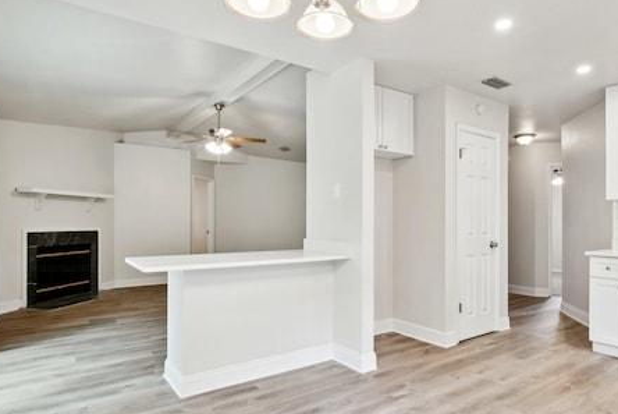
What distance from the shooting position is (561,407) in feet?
7.81

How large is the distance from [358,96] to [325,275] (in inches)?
59.5

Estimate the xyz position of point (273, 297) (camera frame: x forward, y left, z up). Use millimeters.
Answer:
(3267, 263, -717)

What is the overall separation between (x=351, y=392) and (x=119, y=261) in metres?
5.75

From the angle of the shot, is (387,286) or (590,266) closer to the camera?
(590,266)

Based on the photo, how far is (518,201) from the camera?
643 cm

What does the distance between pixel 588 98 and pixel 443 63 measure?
6.37 ft

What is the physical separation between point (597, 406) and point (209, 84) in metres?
4.94

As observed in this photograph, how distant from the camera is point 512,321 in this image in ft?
14.9

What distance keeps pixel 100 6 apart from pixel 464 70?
2670 millimetres

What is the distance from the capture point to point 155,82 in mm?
4985

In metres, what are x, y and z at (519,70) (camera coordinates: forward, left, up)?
(3.38, -1.82, 1.17)

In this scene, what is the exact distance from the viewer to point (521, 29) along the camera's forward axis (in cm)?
267

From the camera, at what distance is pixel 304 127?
23.1ft

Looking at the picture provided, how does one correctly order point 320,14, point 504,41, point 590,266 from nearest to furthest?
point 320,14 < point 504,41 < point 590,266

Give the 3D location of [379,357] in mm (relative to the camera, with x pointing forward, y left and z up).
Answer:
(3463, -619, -1306)

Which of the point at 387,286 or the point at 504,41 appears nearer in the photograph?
the point at 504,41

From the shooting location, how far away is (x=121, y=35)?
3733 mm

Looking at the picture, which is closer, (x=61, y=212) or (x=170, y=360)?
(x=170, y=360)

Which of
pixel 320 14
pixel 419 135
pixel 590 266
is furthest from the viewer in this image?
pixel 419 135

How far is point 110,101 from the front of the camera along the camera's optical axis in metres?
5.58

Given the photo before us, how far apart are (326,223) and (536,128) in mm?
3609

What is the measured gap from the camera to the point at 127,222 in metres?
7.43
